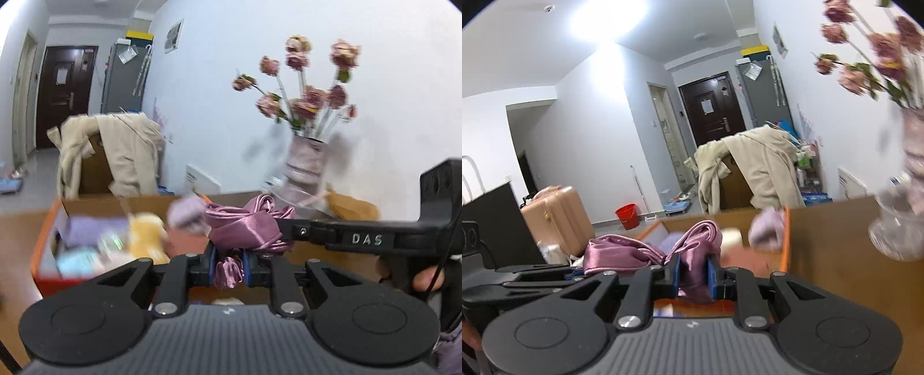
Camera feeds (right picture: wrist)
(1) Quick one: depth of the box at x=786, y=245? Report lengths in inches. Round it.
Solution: 12 inches.
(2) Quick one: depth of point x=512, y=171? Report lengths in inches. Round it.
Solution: 81 inches.
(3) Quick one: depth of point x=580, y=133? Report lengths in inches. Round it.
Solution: 113 inches.
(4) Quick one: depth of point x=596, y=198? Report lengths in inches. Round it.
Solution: 129 inches.
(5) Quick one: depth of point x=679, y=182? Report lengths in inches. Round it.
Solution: 145 inches.
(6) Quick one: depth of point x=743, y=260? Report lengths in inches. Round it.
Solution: 14 inches.
